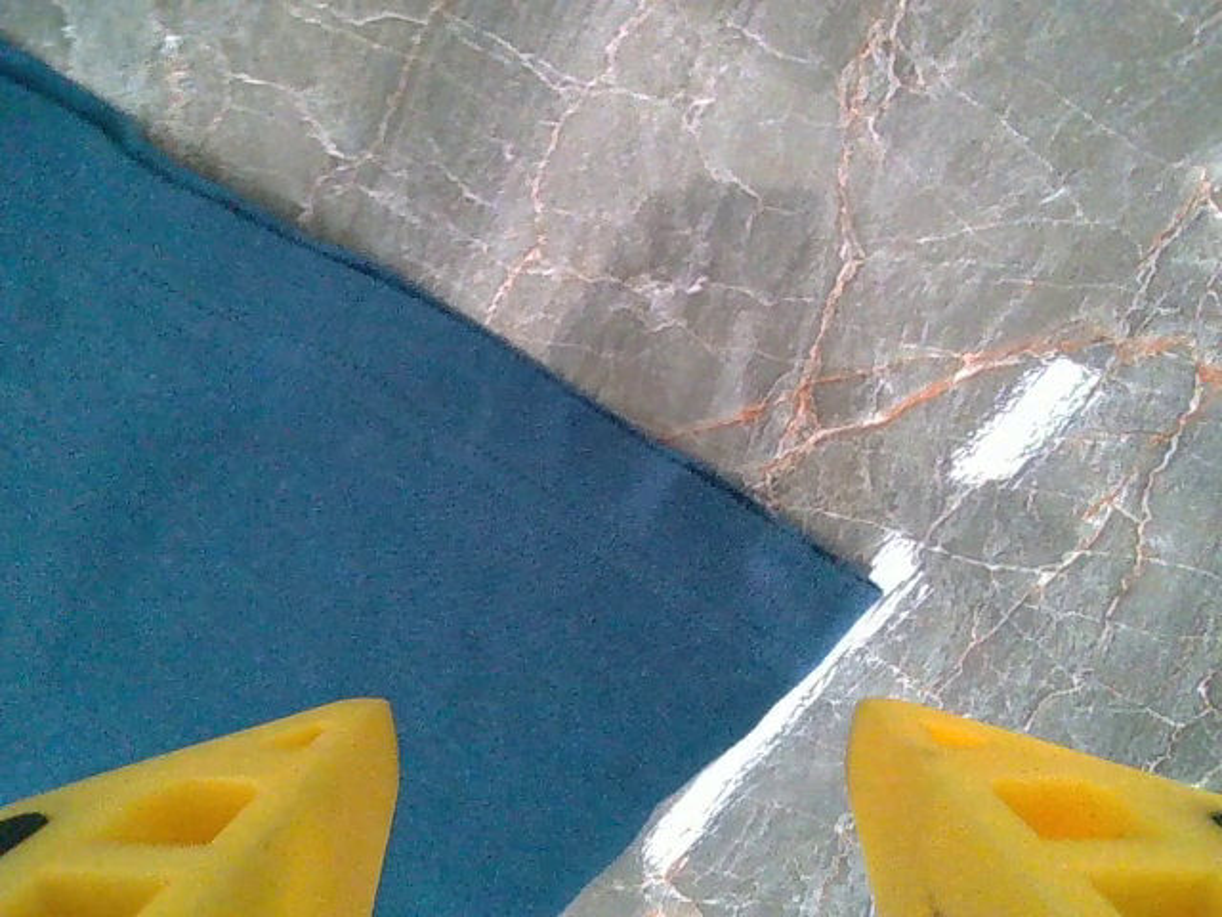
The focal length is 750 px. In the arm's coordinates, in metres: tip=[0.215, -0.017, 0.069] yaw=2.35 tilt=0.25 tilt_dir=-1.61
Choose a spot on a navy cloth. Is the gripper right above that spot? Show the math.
Navy cloth: pixel (291, 491)
Where the gripper would land: (672, 551)
Offset right in the picture ≈ -0.081 m
Offset up in the picture ≈ 0.009 m
Picture right, in the arm's axes = (cos(yaw), sin(yaw)) = (cos(2.35), sin(2.35)) = (-0.703, 0.711)
Picture up, in the arm's axes = (-sin(yaw), cos(yaw)) = (-0.711, -0.703)
Move = offset right * picture right + offset up * picture up = -0.081 * (-0.703, 0.711) + 0.009 * (-0.711, -0.703) = (0.051, -0.064) m
Target = tip + move = (0.215, -0.017) + (0.051, -0.064) = (0.266, -0.081) m
Length of the move = sqrt(0.051^2 + (-0.064)^2) = 0.082 m
Lined up (within 0.02 m)? 0.082 >= 0.02, so no
